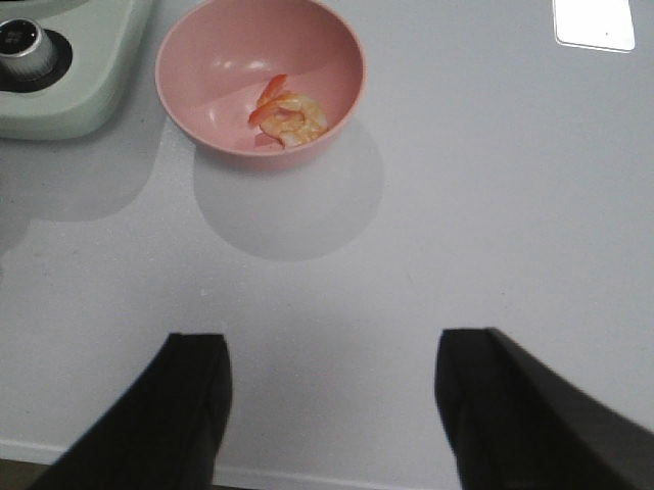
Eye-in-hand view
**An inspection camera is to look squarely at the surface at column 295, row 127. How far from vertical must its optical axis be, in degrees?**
Around 8 deg

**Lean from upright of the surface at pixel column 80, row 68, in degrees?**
Around 86 deg

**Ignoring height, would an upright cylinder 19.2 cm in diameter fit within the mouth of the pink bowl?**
No

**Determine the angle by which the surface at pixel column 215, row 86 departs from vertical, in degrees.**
Around 43 deg

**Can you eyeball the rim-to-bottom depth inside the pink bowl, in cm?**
Around 4.9 cm

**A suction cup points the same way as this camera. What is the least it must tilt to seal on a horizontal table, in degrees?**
Around 22 deg

